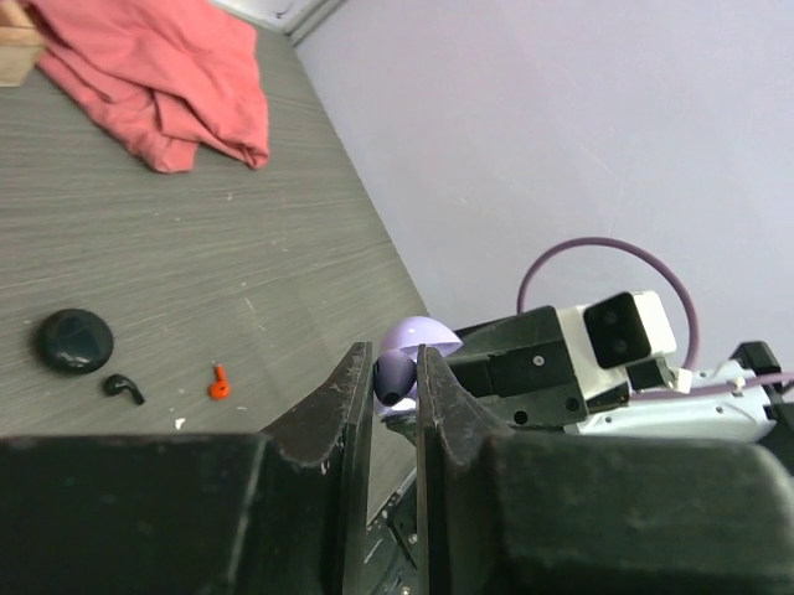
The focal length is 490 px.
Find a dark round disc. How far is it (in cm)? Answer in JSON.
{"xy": [76, 340], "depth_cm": 33.5}
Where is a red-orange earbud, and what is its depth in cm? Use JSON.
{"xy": [218, 389], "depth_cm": 42.6}
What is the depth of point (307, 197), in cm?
68.5
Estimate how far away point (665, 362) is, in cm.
28.4
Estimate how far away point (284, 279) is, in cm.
57.2
